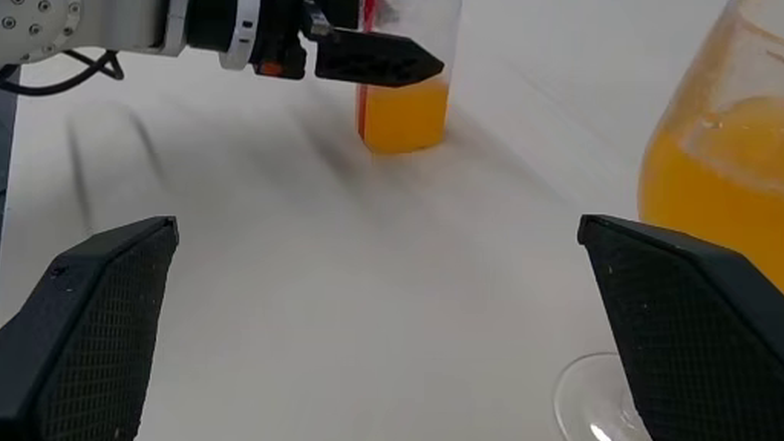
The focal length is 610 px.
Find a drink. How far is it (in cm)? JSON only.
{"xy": [398, 120], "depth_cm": 37.9}
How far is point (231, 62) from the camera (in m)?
0.338
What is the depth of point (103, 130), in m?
0.412
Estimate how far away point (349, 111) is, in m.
0.434
